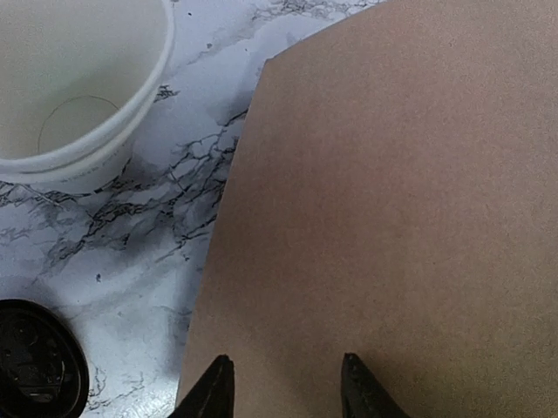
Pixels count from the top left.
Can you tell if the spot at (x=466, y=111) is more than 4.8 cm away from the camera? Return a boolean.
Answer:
True
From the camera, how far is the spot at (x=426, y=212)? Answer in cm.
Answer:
8.2 cm
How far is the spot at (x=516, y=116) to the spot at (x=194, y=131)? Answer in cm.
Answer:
19.7 cm
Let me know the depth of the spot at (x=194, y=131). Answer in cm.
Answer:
20.5 cm
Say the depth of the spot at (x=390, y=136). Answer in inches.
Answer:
4.0 in
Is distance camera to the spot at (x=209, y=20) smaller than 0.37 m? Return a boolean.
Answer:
True
